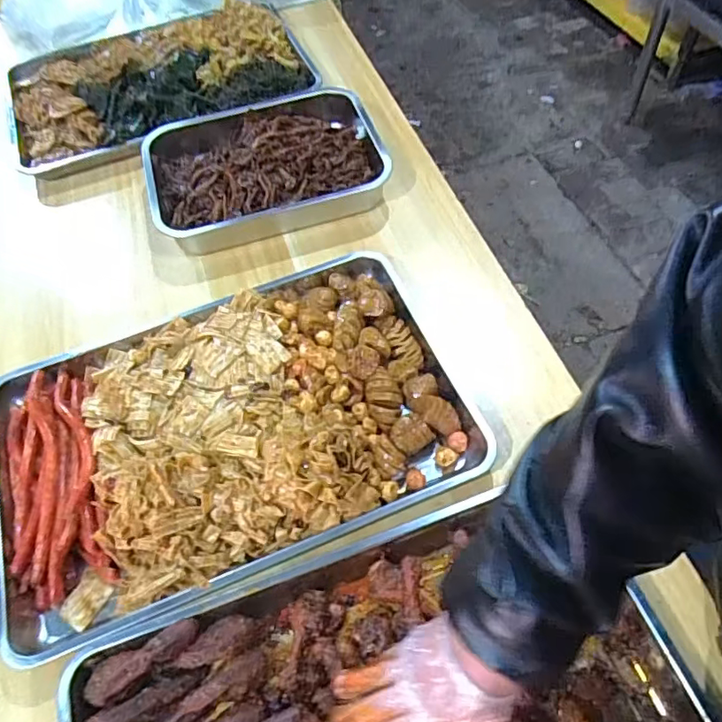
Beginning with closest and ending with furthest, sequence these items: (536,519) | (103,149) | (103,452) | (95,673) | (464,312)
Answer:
(536,519), (95,673), (103,452), (464,312), (103,149)

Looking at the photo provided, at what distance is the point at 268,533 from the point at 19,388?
428 mm

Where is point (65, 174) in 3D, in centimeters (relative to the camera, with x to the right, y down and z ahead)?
(-54.9, -34.5, 105.5)

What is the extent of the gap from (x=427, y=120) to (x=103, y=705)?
2277 mm

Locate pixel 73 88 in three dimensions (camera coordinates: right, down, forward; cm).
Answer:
(-58.1, -54.8, 115.5)

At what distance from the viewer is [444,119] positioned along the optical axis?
7.570 ft

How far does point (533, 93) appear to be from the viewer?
7.651 feet

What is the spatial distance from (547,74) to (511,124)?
41.4cm

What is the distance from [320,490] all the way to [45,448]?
13.83 inches

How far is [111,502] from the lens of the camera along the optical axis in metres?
0.643

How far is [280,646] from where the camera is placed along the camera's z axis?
0.591 metres

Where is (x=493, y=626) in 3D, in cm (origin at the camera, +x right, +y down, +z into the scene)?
(10.2, 20.5, 41.4)

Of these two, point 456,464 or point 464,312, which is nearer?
point 456,464

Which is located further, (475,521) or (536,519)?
(475,521)

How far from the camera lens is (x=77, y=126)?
1.084m

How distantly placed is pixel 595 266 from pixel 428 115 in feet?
3.268

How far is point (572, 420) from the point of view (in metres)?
0.416

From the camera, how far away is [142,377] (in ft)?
2.419

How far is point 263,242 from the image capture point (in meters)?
0.945

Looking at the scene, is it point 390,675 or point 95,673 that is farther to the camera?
point 95,673

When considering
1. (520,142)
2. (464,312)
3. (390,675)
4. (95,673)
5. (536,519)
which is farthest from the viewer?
(520,142)

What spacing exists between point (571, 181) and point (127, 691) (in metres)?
2.040

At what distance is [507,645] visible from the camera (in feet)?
1.348
